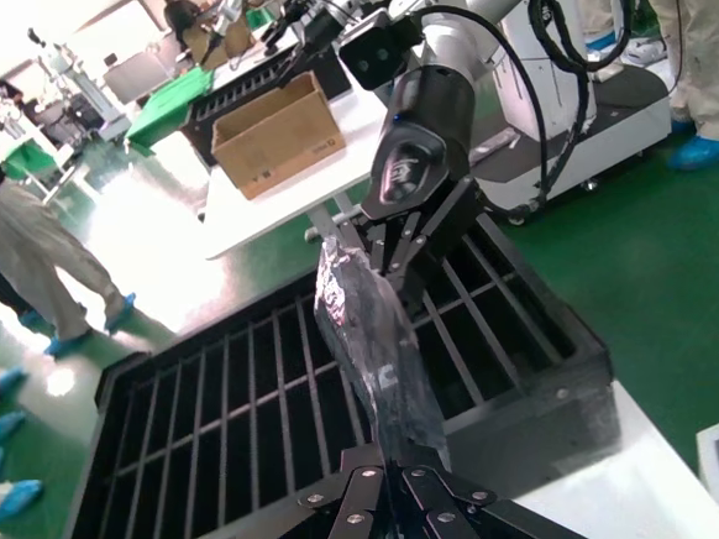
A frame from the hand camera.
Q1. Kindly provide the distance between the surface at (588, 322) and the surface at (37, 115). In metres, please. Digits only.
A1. 7.36

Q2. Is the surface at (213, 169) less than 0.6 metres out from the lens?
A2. No.

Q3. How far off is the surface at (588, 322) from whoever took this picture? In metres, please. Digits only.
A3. 1.39

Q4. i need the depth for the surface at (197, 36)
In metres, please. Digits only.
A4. 2.91

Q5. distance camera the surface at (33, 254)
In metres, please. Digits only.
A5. 2.39

